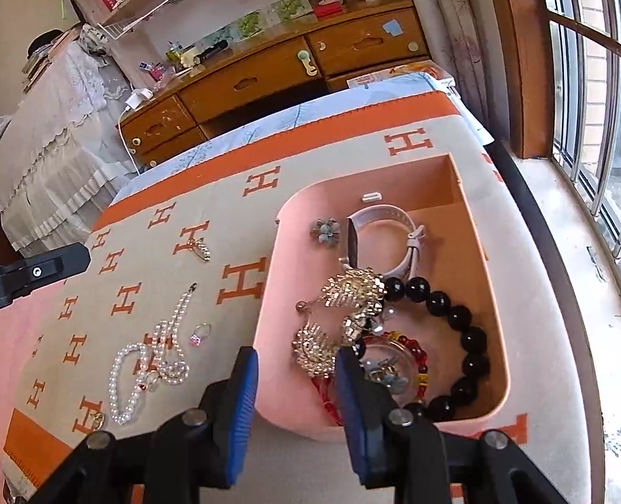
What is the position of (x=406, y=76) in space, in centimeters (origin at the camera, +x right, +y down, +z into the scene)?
(15.5, -28.2, 44.7)

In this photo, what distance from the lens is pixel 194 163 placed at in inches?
20.60

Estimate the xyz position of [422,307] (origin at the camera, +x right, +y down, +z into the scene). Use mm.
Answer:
(69, 33, 190)

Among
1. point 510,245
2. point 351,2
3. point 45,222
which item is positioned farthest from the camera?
point 45,222

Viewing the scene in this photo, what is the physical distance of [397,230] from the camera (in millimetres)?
244

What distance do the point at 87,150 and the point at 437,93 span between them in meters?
1.338

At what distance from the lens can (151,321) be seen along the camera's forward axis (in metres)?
0.293

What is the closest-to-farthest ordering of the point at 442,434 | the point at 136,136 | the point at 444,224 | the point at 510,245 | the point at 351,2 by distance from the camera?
the point at 442,434 < the point at 510,245 < the point at 444,224 < the point at 351,2 < the point at 136,136

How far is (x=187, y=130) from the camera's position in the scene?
43.28 inches

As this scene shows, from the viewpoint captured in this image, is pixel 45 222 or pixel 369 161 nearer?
pixel 369 161

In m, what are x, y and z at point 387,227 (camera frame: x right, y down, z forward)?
(0.061, -0.020, 0.250)

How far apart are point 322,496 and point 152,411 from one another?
0.159 m

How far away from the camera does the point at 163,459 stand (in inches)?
2.20

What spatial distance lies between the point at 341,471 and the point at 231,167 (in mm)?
401

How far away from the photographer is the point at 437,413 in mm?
135

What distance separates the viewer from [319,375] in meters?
0.177

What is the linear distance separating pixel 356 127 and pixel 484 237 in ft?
0.755

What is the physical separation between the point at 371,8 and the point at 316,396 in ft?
3.145

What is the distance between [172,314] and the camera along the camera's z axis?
0.288m

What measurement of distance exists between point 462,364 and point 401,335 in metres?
0.041

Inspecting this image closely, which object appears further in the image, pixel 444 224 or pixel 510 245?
pixel 444 224

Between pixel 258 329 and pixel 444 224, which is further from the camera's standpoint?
pixel 444 224

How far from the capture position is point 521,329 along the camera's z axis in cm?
15.9
